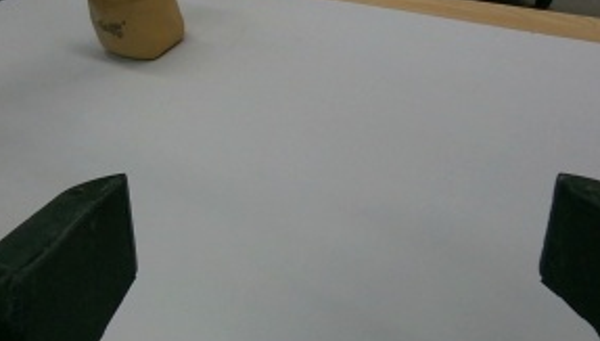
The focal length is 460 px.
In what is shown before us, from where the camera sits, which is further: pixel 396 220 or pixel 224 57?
pixel 224 57

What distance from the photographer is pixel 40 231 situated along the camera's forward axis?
69 millimetres

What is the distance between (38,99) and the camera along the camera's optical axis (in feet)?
1.255

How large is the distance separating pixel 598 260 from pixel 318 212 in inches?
7.43

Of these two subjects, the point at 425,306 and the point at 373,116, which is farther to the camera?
the point at 373,116

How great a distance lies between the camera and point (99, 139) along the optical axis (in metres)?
0.334

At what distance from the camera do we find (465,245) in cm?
23.9

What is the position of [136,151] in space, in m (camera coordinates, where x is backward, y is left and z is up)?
(-0.320, 0.115, 0.013)

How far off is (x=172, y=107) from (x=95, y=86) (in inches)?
3.43

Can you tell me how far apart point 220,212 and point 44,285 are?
8.18 inches

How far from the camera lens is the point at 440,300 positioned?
21.8cm

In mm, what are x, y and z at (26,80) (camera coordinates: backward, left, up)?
(-409, 250, 82)

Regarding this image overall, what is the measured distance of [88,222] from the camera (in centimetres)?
7.5

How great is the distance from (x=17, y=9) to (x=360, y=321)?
0.569 m

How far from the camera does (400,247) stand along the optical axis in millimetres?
242

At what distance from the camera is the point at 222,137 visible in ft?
1.066

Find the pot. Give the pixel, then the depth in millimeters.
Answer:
[134, 7], 383 millimeters

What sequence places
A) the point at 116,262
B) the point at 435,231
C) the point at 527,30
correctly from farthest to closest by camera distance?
the point at 527,30, the point at 435,231, the point at 116,262
